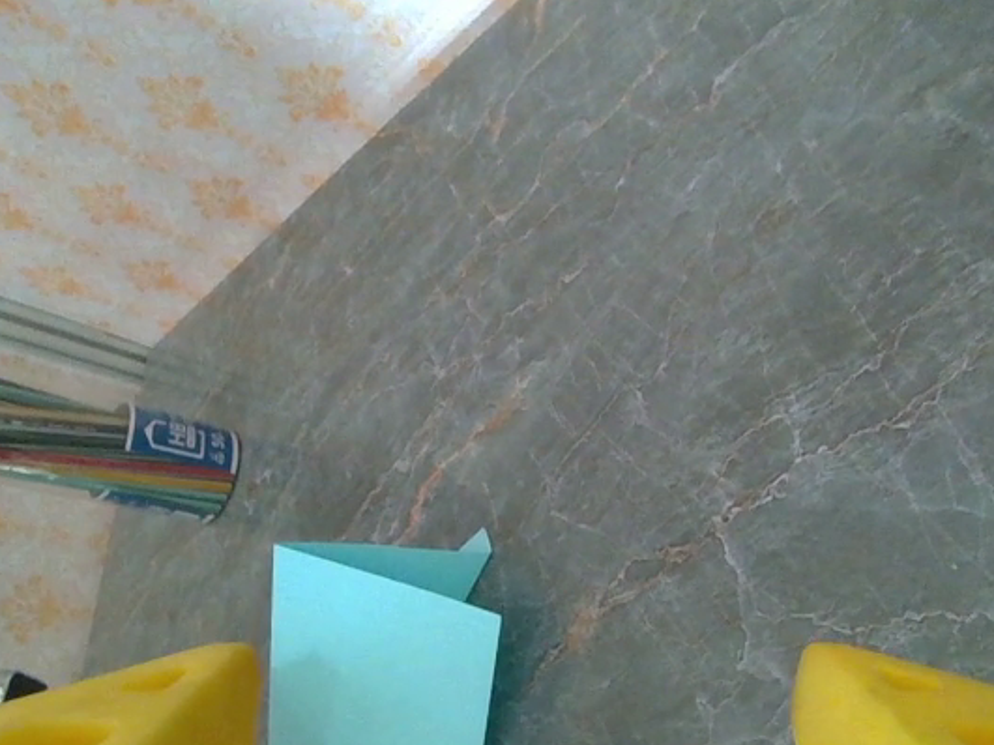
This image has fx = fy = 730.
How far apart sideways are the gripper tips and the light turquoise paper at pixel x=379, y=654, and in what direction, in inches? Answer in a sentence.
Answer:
The left-right offset of the light turquoise paper at pixel x=379, y=654 with respect to the end effector is 2.1 in to the left.
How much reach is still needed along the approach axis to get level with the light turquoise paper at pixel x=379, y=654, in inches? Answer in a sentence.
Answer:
Ignoring sideways offset, the light turquoise paper at pixel x=379, y=654 is ahead of the fingertips along the gripper's pointing direction by 5.1 in.
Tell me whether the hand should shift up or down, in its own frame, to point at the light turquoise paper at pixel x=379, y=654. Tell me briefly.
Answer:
It's down.
